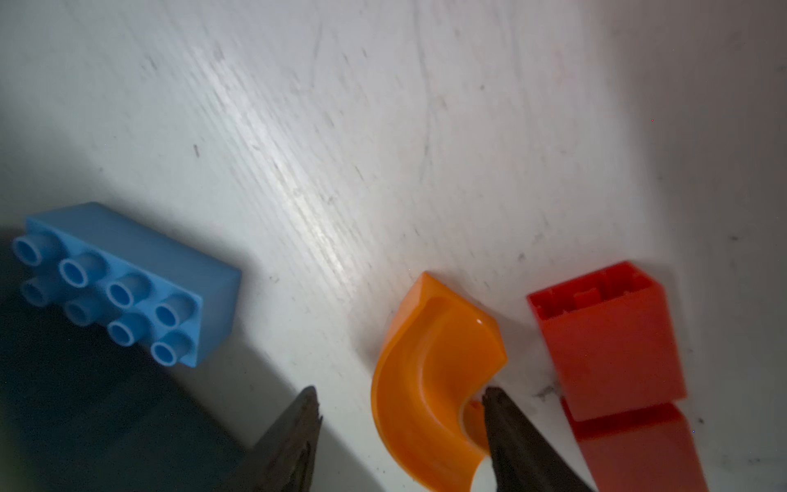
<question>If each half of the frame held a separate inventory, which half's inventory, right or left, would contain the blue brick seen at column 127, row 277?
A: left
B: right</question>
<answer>A: left</answer>
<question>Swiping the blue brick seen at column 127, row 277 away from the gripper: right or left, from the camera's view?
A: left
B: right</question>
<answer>A: left</answer>
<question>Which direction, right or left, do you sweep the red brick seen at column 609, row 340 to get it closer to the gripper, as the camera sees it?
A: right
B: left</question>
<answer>B: left</answer>
